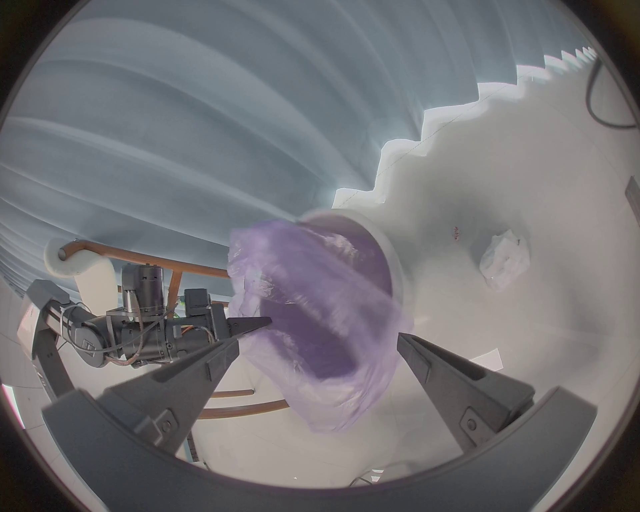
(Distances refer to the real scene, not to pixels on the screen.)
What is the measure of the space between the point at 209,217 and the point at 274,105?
0.35 metres

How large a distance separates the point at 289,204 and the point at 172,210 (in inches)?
12.89

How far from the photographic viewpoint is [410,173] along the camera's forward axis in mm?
401

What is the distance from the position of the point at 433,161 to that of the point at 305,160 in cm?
33.0

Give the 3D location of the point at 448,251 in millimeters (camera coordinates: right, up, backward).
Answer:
(269, 9, -307)

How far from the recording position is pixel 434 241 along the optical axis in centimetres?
33.2

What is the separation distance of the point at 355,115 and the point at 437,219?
0.31 metres

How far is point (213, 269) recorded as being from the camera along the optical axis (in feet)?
1.54

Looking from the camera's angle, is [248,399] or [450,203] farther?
[248,399]

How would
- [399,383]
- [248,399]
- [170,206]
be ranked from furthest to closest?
[248,399] > [170,206] > [399,383]

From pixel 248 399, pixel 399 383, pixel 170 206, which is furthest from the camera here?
pixel 248 399

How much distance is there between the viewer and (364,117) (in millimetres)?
353

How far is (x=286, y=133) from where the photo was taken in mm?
331

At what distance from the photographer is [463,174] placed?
30.1cm

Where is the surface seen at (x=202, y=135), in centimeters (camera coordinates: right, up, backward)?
(-24.4, 25.1, -27.5)

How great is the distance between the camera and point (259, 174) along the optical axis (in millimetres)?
390

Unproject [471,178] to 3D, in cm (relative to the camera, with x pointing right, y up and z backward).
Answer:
(34.0, 17.2, -28.6)

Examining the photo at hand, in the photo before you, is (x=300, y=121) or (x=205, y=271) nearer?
(x=300, y=121)

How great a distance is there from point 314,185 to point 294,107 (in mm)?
235

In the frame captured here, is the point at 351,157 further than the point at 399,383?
Yes

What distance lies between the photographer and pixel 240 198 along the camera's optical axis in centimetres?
41.9

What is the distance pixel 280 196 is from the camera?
0.45m

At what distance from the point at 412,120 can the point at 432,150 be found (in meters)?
0.09
